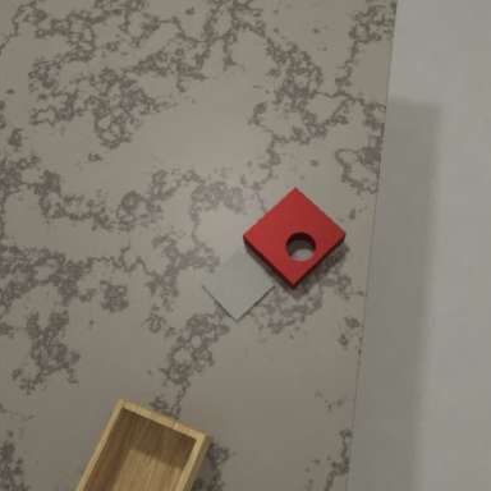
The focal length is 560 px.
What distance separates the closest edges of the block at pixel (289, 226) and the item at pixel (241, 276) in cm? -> 1 centimeter.
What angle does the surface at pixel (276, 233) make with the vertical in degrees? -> 90 degrees.
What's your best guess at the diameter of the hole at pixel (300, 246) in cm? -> 4 centimeters.
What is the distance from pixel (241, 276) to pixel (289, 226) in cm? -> 9 centimeters.
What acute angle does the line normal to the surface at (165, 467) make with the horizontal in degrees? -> 90 degrees.
